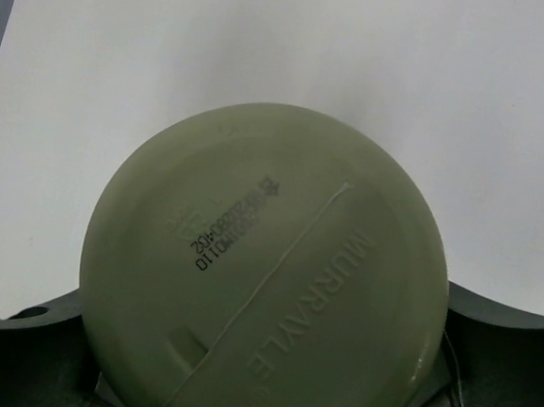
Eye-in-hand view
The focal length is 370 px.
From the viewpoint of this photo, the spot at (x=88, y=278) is 7.4 cm away.
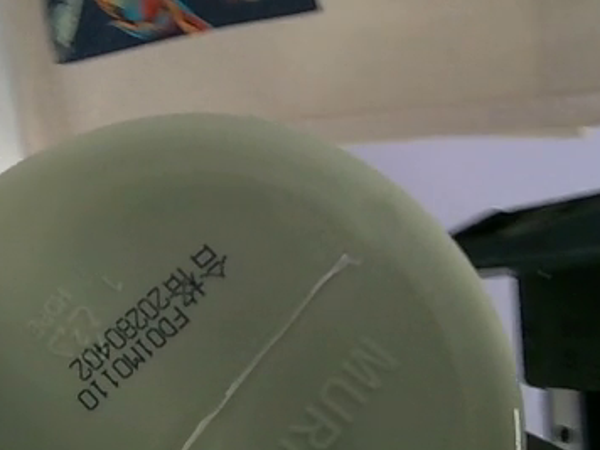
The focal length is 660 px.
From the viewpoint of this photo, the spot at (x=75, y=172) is 7.5 cm away.
